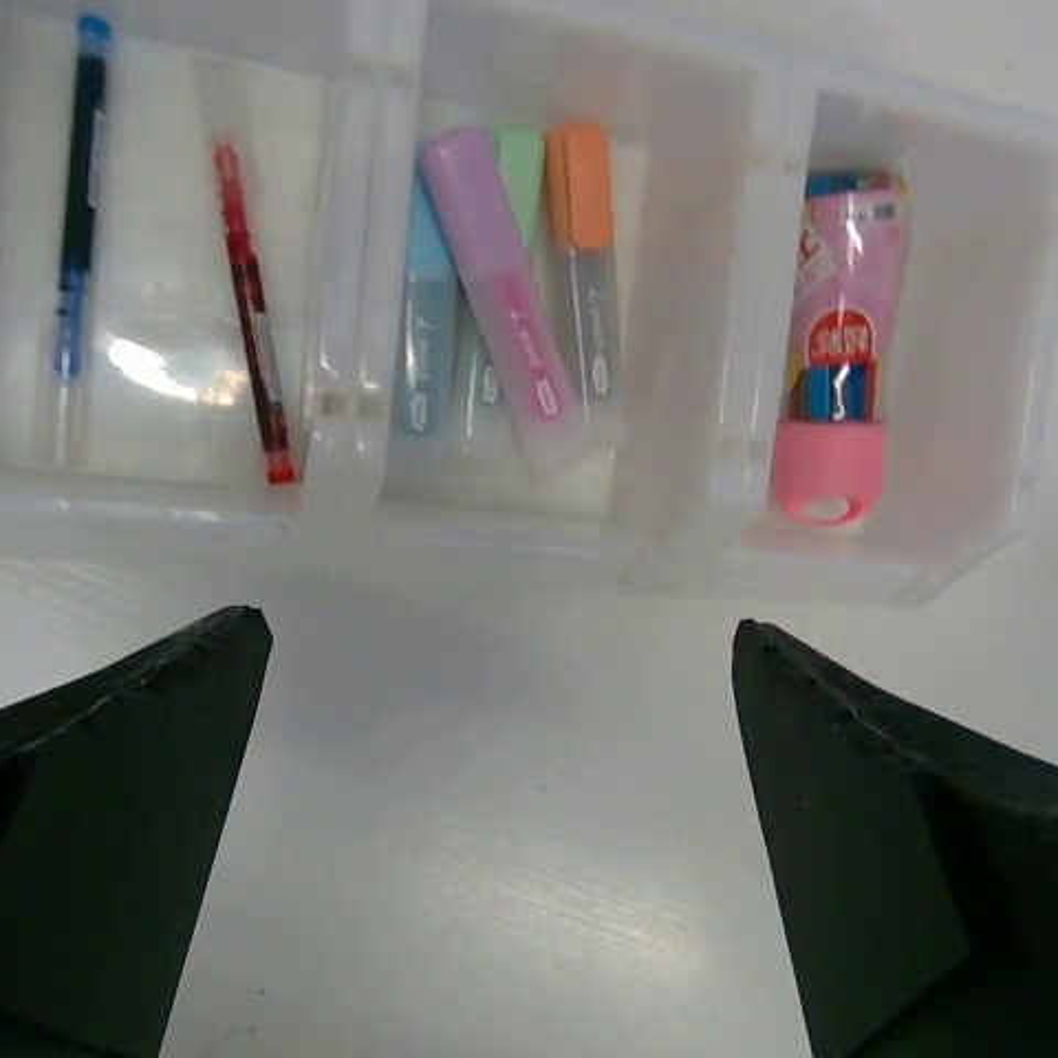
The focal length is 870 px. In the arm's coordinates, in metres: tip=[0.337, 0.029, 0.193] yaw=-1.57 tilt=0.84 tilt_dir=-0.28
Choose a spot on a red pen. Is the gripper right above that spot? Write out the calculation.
Red pen: pixel (281, 472)
Where the gripper would land: (384, 554)
Gap right in the picture ≈ -0.031 m
Gap up in the picture ≈ 0.026 m
Picture right, in the arm's axes = (cos(yaw), sin(yaw)) = (cos(-1.57), sin(-1.57)) = (0.001, -1.000)
Picture up, in the arm's axes = (-sin(yaw), cos(yaw)) = (1.000, 0.001)
Move = gap right × picture right + gap up × picture up = -0.031 × (0.001, -1.000) + 0.026 × (1.000, 0.001) = (0.026, 0.031) m
New position = tip + move = (0.337, 0.029) + (0.026, 0.031) = (0.363, 0.060) m
Length of the move = √(0.026² + 0.031²) = 0.040 m
Lined up (within 0.02 m)? 0.040 ≥ 0.02, so no
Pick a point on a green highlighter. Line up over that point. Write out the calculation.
Green highlighter: pixel (481, 435)
Where the gripper would land: (384, 554)
Gap right in the picture ≈ 0.040 m
Gap up in the picture ≈ 0.040 m
Picture right, in the arm's axes = (cos(yaw), sin(yaw)) = (cos(-1.57), sin(-1.57)) = (0.001, -1.000)
Picture up, in the arm's axes = (-sin(yaw), cos(yaw)) = (1.000, 0.001)
Move = gap right × picture right + gap up × picture up = 0.040 × (0.001, -1.000) + 0.040 × (1.000, 0.001) = (0.040, -0.040) m
New position = tip + move = (0.337, 0.029) + (0.040, -0.040) = (0.377, -0.011) m
Length of the move = √(0.040² + (-0.040)²) = 0.057 m
Lined up already (within 0.02 m)? 0.057 ≥ 0.02, so no
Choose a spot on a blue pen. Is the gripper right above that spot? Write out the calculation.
Blue pen: pixel (95, 34)
Where the gripper would land: (384, 554)
Gap right in the picture ≈ -0.086 m
Gap up in the picture ≈ 0.164 m
Picture right, in the arm's axes = (cos(yaw), sin(yaw)) = (cos(-1.57), sin(-1.57)) = (0.001, -1.000)
Picture up, in the arm's axes = (-sin(yaw), cos(yaw)) = (1.000, 0.001)
Move = gap right × picture right + gap up × picture up = -0.086 × (0.001, -1.000) + 0.164 × (1.000, 0.001) = (0.164, 0.086) m
New position = tip + move = (0.337, 0.029) + (0.164, 0.086) = (0.501, 0.115) m
Length of the move = √(0.164² + 0.086²) = 0.185 m
Lined up (within 0.02 m)? 0.185 ≥ 0.02, so no
